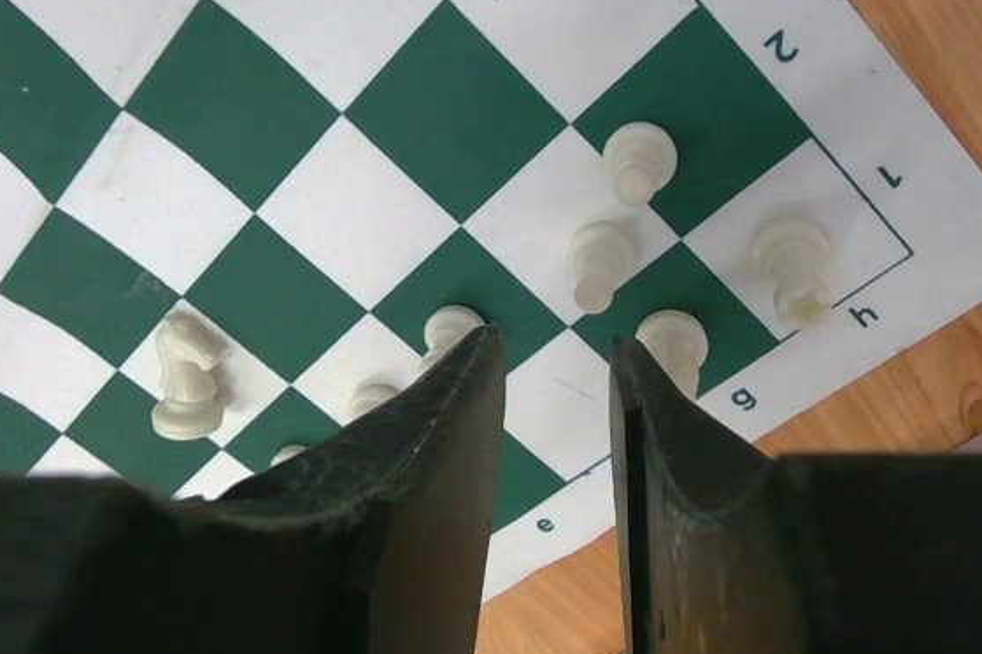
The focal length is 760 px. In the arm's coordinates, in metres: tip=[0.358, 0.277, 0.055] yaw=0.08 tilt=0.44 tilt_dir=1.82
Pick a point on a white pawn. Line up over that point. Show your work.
White pawn: pixel (639, 153)
Where the gripper would land: (570, 272)
Offset right in the image ≈ 0.016 m
Offset up in the image ≈ 0.031 m
Image right, in the arm's axes = (cos(yaw), sin(yaw)) = (cos(0.08), sin(0.08)) = (0.997, 0.080)
Image up, in the arm's axes = (-sin(yaw), cos(yaw)) = (-0.080, 0.997)
Move = offset right · image right + offset up · image up = 0.016 · (0.997, 0.080) + 0.031 · (-0.080, 0.997) = (0.013, 0.032) m
New position = tip + move = (0.358, 0.277) + (0.013, 0.032) = (0.371, 0.309) m
Distance to move = √(0.013² + 0.032²) = 0.035 m
Lined up to begin with (within 0.02 m)? 0.035 ≥ 0.02, so no
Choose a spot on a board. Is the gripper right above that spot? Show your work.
Board: pixel (253, 71)
Where the gripper would land: (570, 272)
Offset right in the image ≈ -0.071 m
Offset up in the image ≈ 0.047 m
Image right, in the arm's axes = (cos(yaw), sin(yaw)) = (cos(0.08), sin(0.08)) = (0.997, 0.080)
Image up, in the arm's axes = (-sin(yaw), cos(yaw)) = (-0.080, 0.997)
Move = offset right · image right + offset up · image up = -0.071 · (0.997, 0.080) + 0.047 · (-0.080, 0.997) = (-0.075, 0.041) m
New position = tip + move = (0.358, 0.277) + (-0.075, 0.041) = (0.283, 0.318) m
Distance to move = √((-0.075)² + 0.041²) = 0.085 m
Lined up (within 0.02 m)? 0.085 ≥ 0.02, so no
